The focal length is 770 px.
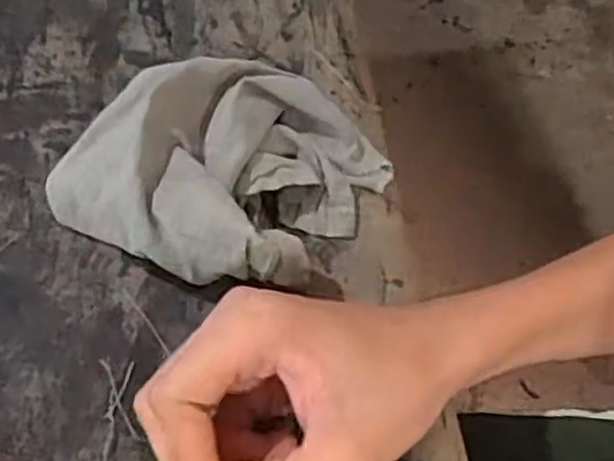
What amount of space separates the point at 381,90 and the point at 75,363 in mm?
1228

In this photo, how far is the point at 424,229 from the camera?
1383mm

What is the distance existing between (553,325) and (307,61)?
20.7cm

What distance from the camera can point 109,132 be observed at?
0.363 meters

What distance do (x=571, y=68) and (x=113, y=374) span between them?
1451 millimetres

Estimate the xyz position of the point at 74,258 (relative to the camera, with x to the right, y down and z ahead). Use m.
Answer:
(-0.111, 0.013, 0.367)

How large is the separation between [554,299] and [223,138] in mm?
165

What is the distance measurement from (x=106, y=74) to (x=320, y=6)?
0.133m

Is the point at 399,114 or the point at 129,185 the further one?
the point at 399,114

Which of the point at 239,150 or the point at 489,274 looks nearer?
the point at 239,150

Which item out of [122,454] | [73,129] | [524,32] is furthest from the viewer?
[524,32]

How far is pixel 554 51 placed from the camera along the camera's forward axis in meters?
1.604

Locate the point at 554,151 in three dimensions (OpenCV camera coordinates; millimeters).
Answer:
(467, -148, 1433)

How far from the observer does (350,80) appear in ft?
1.409

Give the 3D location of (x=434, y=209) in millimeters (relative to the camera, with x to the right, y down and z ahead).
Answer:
(232, -38, 1390)

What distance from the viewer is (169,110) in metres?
0.365

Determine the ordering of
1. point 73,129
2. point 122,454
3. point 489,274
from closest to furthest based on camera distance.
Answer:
point 122,454 < point 73,129 < point 489,274

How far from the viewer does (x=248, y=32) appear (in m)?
0.449

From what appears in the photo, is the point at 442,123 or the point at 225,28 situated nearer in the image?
the point at 225,28

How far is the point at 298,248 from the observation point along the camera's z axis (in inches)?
13.25

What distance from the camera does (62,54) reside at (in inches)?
17.25

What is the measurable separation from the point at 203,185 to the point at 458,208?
43.44 inches

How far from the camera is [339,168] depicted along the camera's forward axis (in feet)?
1.269
